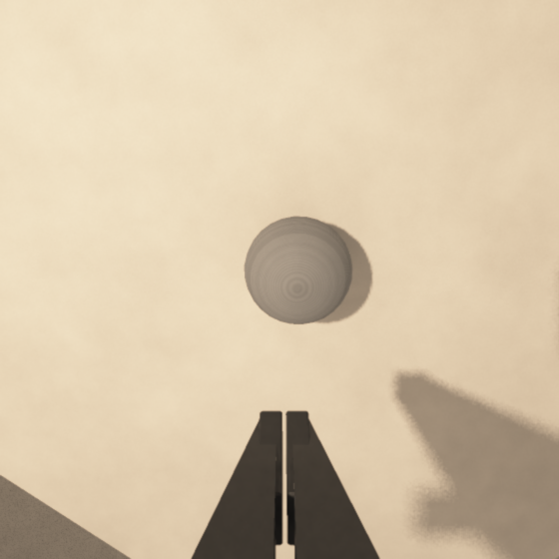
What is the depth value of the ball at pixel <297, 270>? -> 23.2 cm
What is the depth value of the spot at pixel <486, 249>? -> 28.0 cm
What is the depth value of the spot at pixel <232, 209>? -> 28.1 cm
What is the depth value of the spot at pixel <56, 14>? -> 25.4 cm
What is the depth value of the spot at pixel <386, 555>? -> 35.5 cm
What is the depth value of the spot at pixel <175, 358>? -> 31.3 cm
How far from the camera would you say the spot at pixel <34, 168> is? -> 28.0 cm
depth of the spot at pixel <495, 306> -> 29.1 cm
